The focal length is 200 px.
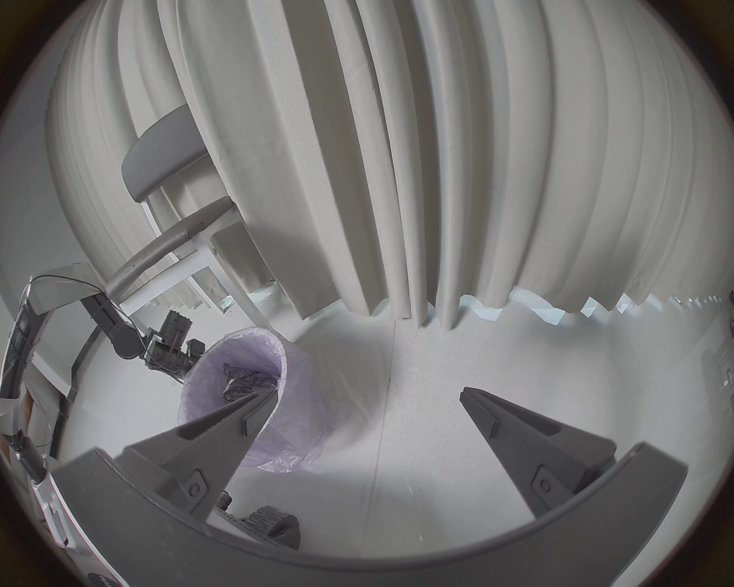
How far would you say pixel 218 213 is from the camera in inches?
14.74

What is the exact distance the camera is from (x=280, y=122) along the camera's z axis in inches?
12.61

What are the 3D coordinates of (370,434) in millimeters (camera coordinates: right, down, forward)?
(9, 313, 383)

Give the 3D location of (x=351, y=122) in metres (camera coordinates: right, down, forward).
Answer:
(-0.029, -0.330, 0.307)

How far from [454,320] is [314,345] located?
41.8cm

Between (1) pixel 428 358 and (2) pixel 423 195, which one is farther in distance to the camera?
(1) pixel 428 358

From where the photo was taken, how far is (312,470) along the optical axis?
13.22 inches

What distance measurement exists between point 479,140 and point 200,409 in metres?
0.725

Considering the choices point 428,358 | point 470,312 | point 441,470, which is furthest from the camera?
point 470,312

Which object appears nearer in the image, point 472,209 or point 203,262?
point 203,262

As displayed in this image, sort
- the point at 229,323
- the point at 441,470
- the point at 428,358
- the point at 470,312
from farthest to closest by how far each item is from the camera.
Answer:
the point at 229,323
the point at 470,312
the point at 428,358
the point at 441,470

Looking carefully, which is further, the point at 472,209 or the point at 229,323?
the point at 229,323

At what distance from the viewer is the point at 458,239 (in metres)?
0.328

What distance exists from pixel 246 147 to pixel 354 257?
13.71 inches

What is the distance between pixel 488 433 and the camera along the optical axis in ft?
0.212

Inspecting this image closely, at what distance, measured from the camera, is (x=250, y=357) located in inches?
14.77

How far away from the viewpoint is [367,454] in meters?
0.352

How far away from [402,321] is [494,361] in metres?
0.282

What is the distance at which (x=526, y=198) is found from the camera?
30.5cm

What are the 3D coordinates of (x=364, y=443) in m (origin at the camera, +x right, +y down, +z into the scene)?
(-0.004, 0.327, 0.370)

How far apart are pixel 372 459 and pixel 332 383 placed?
0.212 m

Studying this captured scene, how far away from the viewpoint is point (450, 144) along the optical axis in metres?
0.226

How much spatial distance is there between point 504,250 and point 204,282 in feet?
3.686
